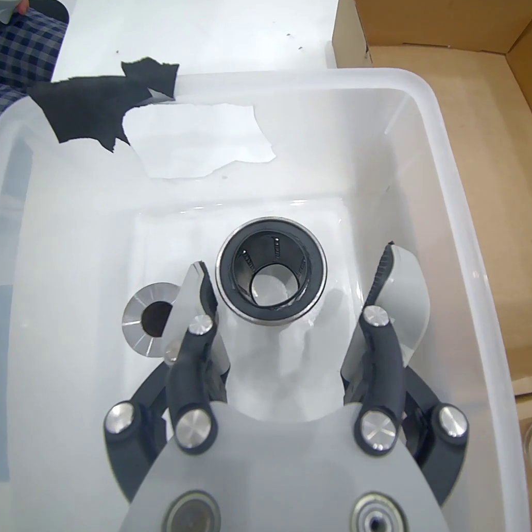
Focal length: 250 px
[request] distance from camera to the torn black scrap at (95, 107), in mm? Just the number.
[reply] 106
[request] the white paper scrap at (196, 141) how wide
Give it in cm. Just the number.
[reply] 7.2
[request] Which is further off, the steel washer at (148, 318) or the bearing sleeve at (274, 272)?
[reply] bearing sleeve
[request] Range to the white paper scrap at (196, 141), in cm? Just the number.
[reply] 13.1
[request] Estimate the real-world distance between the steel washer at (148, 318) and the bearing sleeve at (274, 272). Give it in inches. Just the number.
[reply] 3.3
